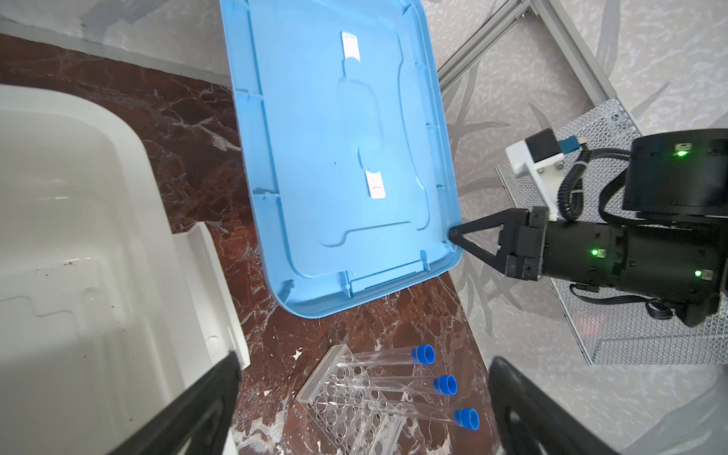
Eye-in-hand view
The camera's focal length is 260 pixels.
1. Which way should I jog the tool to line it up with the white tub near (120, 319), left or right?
left
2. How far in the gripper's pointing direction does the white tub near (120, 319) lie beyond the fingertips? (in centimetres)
11.8 centimetres
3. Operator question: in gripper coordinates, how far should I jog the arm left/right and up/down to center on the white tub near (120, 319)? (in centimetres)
left by 22.4 centimetres, down by 9.2 centimetres
